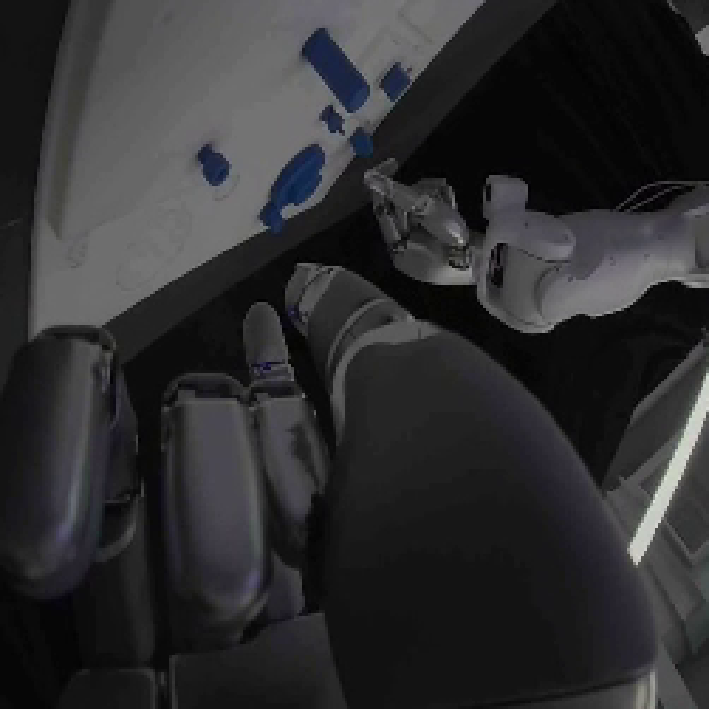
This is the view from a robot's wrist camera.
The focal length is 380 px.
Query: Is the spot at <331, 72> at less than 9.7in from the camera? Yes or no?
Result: yes
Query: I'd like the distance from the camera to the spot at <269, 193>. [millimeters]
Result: about 336mm
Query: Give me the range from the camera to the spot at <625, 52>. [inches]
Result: about 40.2in
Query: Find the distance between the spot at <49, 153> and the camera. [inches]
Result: about 4.3in
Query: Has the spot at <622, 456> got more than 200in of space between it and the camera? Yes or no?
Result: no
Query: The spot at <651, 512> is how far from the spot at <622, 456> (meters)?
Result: about 0.989m
